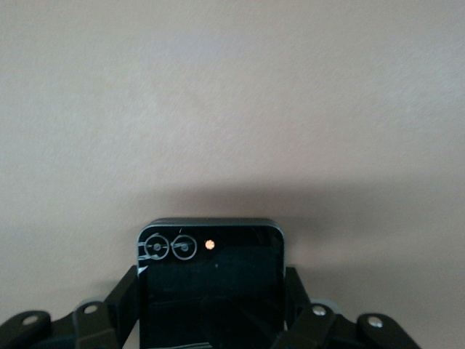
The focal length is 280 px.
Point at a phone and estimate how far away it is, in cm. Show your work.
Pixel: (211, 274)
Edges: (139, 283), (283, 283)
Apparent size = 283 − 139 = 144 px
True size ≈ 7.1 cm
Depth = focal length × true size ÷ apparent size = 280 × 7.1 ÷ 144 = 13.8 cm
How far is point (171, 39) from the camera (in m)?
0.149
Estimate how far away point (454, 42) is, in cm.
15.3
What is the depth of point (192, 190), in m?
0.152
